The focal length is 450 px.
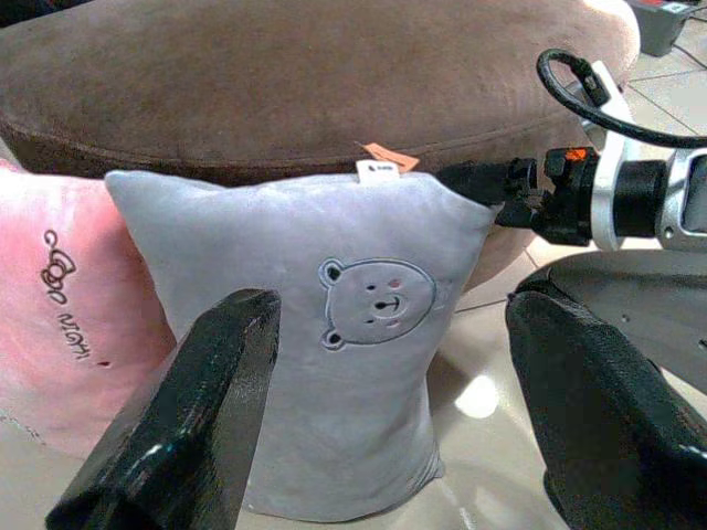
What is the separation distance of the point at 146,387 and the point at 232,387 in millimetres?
12

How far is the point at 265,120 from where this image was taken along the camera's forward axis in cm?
34.2

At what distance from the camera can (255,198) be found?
0.29m

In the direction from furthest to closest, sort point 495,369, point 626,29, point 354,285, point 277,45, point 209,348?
1. point 495,369
2. point 626,29
3. point 277,45
4. point 354,285
5. point 209,348

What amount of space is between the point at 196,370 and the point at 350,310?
249 mm

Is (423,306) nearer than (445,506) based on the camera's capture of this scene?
Yes

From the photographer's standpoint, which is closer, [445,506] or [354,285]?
[354,285]

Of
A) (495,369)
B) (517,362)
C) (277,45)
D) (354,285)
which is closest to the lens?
(517,362)

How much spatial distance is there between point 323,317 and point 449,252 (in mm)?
98

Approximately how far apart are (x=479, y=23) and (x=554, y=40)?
75mm

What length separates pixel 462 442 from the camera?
0.58 m

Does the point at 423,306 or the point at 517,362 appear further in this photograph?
the point at 423,306

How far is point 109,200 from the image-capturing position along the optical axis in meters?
0.32

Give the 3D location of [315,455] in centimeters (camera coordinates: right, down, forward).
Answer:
(-3.9, 17.6, 41.5)

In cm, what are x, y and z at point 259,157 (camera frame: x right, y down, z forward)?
(-7.5, -8.3, 34.3)

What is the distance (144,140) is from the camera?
13.68 inches

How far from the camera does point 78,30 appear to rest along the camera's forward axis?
400mm

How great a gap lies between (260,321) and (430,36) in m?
0.38

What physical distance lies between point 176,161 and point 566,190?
28.3cm

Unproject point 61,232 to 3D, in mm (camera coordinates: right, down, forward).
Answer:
(-216, -24, 324)

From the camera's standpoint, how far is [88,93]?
0.36m

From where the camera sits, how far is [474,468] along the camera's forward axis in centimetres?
55.9

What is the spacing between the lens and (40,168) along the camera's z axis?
1.349 feet
